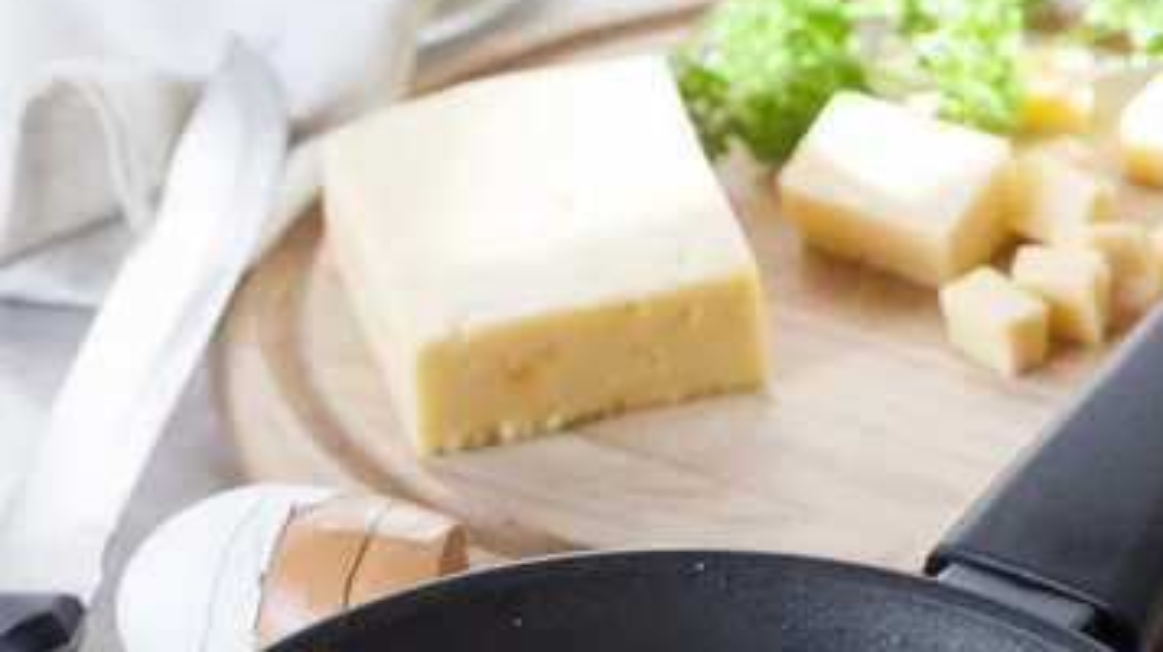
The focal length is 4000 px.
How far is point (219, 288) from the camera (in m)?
0.908
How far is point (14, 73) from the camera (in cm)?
97.8
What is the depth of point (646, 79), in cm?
95.5
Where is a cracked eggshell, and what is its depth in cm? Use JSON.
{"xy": [268, 575], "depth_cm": 78.5}
